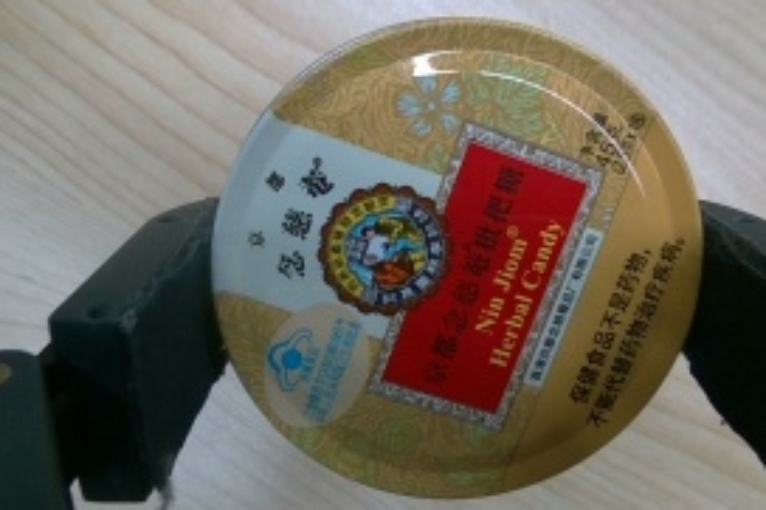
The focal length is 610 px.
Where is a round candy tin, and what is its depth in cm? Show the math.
Pixel: (460, 243)
Edges: (215, 257), (699, 257)
Size in the image = 699 − 215 = 484 px
Physical size ≈ 6.1 cm
Distance from the camera = focal length × physical size / size in the image = 610 × 6.1 / 484 = 7.7 cm
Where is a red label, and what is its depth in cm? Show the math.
Pixel: (513, 201)
Edges: (440, 399), (528, 165)
Size in the image = √((528 − 440)² + (399 − 165)²) = 250 px
Physical size ≈ 3.1 cm
Distance from the camera = focal length × physical size / size in the image = 610 × 3.1 / 250 = 7.6 cm
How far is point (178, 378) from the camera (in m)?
0.074
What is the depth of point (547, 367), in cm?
7.7
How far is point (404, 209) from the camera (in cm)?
7.3
